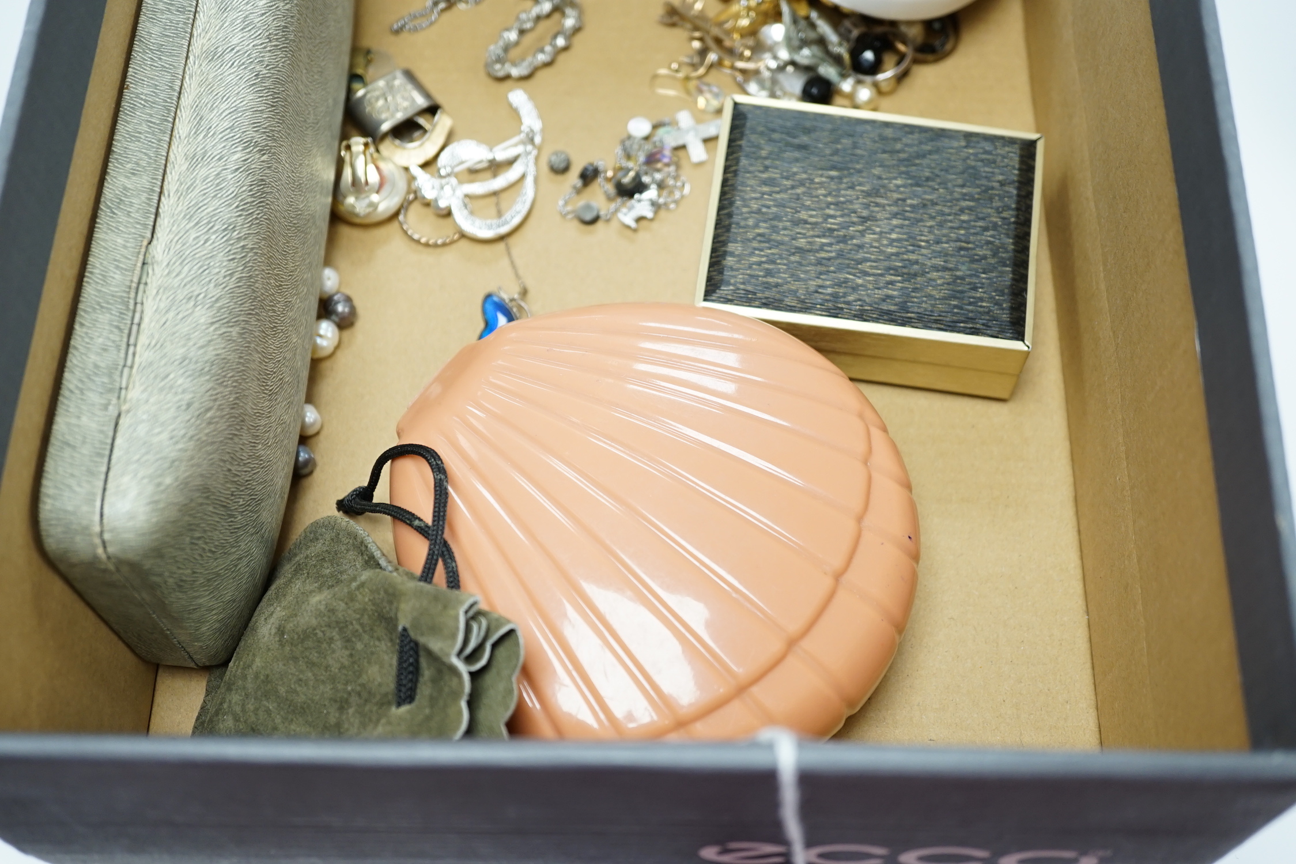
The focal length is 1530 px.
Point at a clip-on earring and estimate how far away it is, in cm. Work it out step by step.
Location: (367, 184)
Edge pixels: (355, 138), (377, 222)
Size in the image = sqrt((377 - 355)**2 + (222 - 138)**2) = 87 px
True size ~ 2.3 cm
Distance from the camera = focal length * true size / size in the image = 1530 * 2.3 / 87 = 40.4 cm
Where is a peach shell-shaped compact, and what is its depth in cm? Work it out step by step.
Location: (668, 521)
Edge pixels: (423, 393), (897, 637)
Size in the image = sqrt((897 - 423)**2 + (637 - 393)**2) = 533 px
True size ~ 11.6 cm
Distance from the camera = focal length * true size / size in the image = 1530 * 11.6 / 533 = 33.3 cm
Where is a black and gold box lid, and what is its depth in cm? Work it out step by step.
Location: (879, 238)
Edge pixels: (715, 169), (1032, 301)
Size in the image = sqrt((1032 - 715)**2 + (301 - 169)**2) = 343 px
True size ~ 8.5 cm
Distance from the camera = focal length * true size / size in the image = 1530 * 8.5 / 343 = 37.9 cm
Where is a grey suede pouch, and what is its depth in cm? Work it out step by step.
Location: (367, 639)
Edge pixels: (211, 672), (512, 623)
Size in the image = sqrt((512 - 211)**2 + (672 - 623)**2) = 305 px
True size ~ 6.3 cm
Distance from the camera = focal length * true size / size in the image = 1530 * 6.3 / 305 = 31.6 cm
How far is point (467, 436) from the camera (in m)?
0.34
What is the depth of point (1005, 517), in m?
0.38
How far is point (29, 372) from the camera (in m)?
0.30
